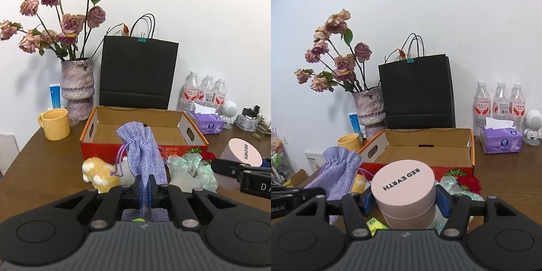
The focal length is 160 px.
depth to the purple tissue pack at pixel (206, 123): 21.8 inches
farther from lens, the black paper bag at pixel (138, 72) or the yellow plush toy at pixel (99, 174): the black paper bag
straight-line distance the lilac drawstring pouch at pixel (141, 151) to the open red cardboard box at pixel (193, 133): 13.8 inches
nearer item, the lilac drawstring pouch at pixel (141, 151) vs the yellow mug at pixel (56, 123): the lilac drawstring pouch
